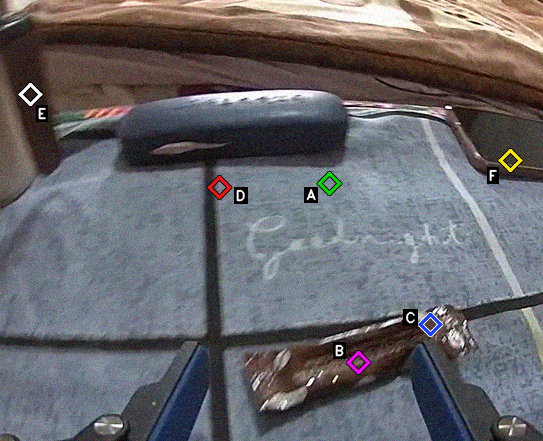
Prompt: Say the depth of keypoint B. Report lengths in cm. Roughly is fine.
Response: 14

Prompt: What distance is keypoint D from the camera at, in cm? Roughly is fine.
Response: 22

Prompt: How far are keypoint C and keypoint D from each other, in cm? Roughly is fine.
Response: 13

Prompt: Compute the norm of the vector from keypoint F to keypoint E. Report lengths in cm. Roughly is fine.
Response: 31

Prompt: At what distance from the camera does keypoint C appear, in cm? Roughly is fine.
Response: 15

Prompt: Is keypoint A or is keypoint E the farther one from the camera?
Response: keypoint A

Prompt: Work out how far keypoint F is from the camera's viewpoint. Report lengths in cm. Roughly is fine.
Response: 25

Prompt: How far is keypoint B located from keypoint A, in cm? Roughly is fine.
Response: 11

